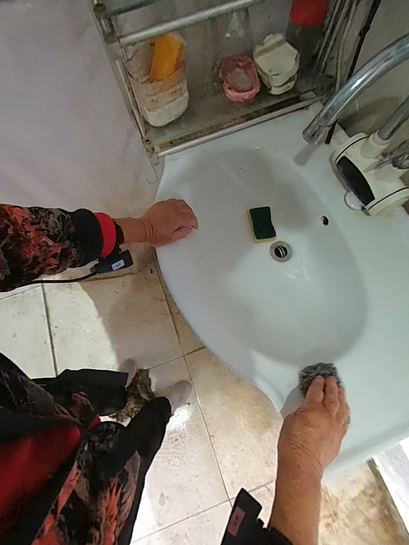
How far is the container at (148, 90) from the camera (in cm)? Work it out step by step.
Edge pixels: (158, 36), (158, 127)
True span ~ 19.1 cm
Apparent span = 127 - 36 = 91 px
Focal length ~ 230 px
Distance = focal length * true span / apparent span = 230 * 19.1 / 91 = 48.3 cm
